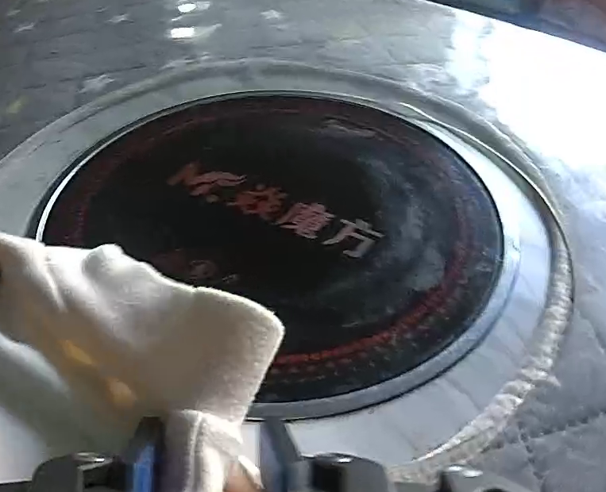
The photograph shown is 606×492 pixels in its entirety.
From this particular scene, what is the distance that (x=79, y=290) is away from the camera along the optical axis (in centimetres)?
17.4

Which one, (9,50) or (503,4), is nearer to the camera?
(9,50)

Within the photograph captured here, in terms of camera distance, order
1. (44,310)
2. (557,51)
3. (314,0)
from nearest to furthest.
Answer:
(44,310), (557,51), (314,0)

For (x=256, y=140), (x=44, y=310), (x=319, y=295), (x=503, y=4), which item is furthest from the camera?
(x=503, y=4)

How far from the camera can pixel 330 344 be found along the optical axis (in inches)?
8.84

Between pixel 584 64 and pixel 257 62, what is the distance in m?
0.27

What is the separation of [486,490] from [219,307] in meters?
0.09

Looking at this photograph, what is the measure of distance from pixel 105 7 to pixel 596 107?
448 mm

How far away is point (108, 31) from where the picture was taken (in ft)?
1.56

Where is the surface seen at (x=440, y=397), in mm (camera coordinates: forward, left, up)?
(202, -50, -53)

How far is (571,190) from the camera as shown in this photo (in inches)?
11.84

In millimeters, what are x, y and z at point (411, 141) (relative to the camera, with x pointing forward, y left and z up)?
(333, -63, 60)

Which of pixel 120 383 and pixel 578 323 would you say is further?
pixel 578 323

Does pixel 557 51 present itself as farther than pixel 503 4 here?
No

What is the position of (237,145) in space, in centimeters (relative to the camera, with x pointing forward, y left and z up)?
(33.0, 3.6, 5.7)

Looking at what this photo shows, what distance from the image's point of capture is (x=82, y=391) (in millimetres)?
163

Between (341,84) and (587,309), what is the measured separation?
0.726 feet

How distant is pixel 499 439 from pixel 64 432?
142 mm

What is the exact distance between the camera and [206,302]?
5.92 inches

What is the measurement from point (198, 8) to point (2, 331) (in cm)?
39.9

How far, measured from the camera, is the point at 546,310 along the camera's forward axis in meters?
0.23

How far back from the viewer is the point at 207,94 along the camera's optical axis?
376 mm

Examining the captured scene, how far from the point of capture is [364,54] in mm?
422
